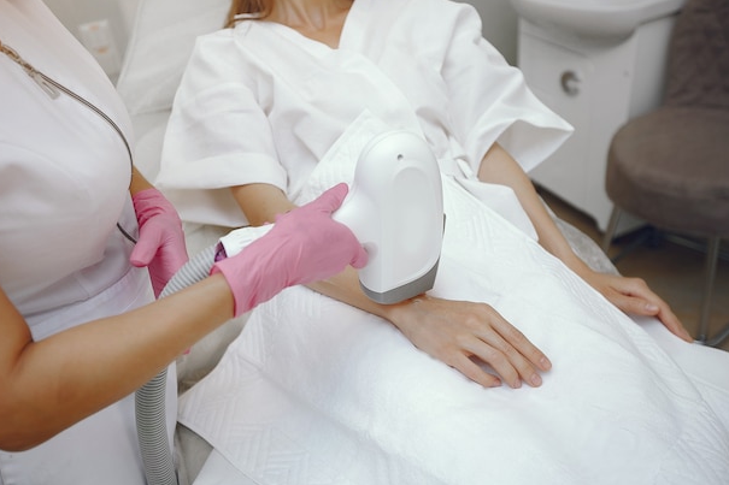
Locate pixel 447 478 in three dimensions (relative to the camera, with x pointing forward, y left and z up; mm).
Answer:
(705, -93, -264)

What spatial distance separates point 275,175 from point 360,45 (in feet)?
1.10

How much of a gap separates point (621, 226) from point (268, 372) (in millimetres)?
1617

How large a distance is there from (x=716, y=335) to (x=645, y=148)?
600 millimetres

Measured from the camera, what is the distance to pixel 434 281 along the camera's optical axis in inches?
34.6

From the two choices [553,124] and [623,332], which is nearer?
[623,332]

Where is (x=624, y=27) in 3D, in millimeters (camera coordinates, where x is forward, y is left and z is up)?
(1767, -732, 606)

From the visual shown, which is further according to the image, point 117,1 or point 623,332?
point 117,1

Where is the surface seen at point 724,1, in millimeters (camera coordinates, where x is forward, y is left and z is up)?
(1734, -993, 665)

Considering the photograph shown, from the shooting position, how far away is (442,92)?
4.11ft

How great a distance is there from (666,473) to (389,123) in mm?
727

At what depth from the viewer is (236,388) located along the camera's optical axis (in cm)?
93

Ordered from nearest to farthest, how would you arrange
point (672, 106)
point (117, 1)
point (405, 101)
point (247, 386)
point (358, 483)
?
point (358, 483) → point (247, 386) → point (405, 101) → point (117, 1) → point (672, 106)

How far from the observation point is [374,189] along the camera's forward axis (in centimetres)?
71

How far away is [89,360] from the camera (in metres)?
0.56

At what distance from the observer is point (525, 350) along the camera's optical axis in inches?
31.3

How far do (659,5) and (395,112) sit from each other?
3.50 feet

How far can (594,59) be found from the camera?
197 centimetres

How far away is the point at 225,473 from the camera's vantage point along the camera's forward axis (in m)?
0.83

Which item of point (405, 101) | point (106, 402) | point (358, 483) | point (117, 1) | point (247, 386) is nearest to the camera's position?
point (106, 402)

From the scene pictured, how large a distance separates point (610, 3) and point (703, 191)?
0.84m

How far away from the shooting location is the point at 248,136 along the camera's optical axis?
3.80 ft

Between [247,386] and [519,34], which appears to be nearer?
[247,386]
